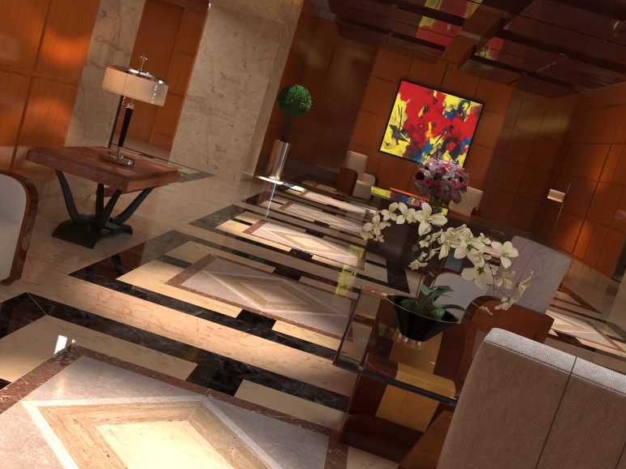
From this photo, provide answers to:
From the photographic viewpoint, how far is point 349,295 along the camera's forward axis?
6103 mm

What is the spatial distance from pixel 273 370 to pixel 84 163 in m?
2.05

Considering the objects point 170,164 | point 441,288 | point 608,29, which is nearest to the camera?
point 441,288

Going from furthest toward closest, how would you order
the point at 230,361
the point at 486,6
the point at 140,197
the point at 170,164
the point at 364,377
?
the point at 486,6, the point at 170,164, the point at 140,197, the point at 230,361, the point at 364,377

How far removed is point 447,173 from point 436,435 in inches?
273

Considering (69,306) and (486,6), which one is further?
(486,6)

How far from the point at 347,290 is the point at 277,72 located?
7354mm

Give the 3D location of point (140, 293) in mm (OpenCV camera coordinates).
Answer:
(-1056, 361, 4404)

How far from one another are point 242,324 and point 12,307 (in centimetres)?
138

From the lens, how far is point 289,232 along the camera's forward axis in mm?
8479

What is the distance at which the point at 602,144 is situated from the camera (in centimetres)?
1520

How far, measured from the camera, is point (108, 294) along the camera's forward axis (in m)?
4.19

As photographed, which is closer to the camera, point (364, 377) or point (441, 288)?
point (364, 377)

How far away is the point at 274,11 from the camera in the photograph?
10870mm

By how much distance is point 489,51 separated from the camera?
12.0 m

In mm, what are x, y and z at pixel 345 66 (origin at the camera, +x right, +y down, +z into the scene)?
(846, -4396, 18754)

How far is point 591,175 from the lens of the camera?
1526 centimetres

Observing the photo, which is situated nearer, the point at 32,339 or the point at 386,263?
the point at 32,339

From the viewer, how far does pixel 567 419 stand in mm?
1548

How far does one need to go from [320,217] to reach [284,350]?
662 cm

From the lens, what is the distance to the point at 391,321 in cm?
349

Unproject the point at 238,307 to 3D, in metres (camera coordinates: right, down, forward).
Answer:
(-0.49, 0.48, 4.73)

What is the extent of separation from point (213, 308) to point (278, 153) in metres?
10.1
